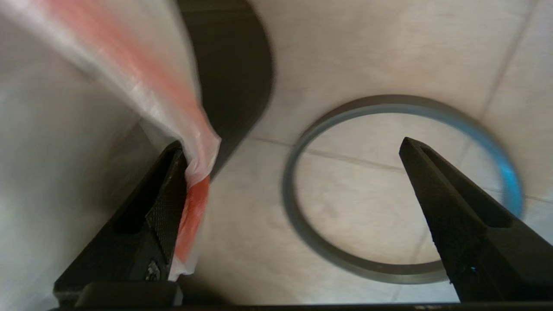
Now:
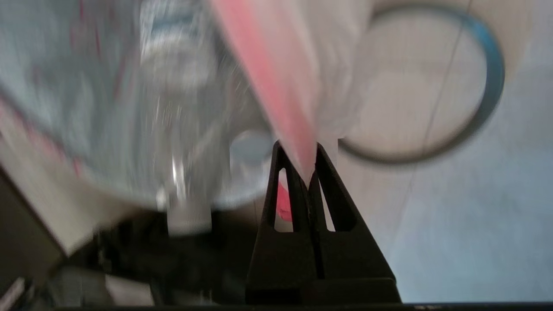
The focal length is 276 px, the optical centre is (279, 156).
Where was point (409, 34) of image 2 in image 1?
[391, 134]
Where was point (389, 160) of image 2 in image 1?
[361, 263]
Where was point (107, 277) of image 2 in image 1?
out of view
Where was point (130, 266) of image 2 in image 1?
out of view
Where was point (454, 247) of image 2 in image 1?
out of view
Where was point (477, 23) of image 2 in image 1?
[478, 137]
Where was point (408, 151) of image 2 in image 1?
[385, 259]
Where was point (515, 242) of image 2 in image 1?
out of view
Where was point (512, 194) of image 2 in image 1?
out of view
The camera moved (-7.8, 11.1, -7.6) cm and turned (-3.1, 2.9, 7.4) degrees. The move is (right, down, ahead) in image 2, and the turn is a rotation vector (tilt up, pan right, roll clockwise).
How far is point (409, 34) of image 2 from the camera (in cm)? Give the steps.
In image 1: (391, 134)
Lens distortion: small
Corrected for the turn = (391, 134) rotated by (3.1, -2.9, -7.4) degrees = (371, 106)
Disparity in y = 106 - 34 = 72 px
Pixels from centre = 106 - 156 = -50 px
Depth = (focal length * move down - pixels from centre * move ahead) / disparity = (276 * 11.1 - (-50) * (-7.6)) / 72 = (3063.6 - 380) / 72 = 2683.6 / 72 = 37.3 cm
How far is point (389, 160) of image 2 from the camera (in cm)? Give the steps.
In image 1: (361, 263)
Lens distortion: small
Corrected for the turn = (361, 263) rotated by (3.1, -2.9, -7.4) degrees = (356, 235)
Disparity in y = 235 - 160 = 75 px
Pixels from centre = 235 - 156 = 79 px
Depth = (focal length * move down - pixels from centre * move ahead) / disparity = (276 * 11.1 - 79 * (-7.6)) / 75 = (3063.6 - (-600.4)) / 75 = 3664 / 75 = 48.9 cm
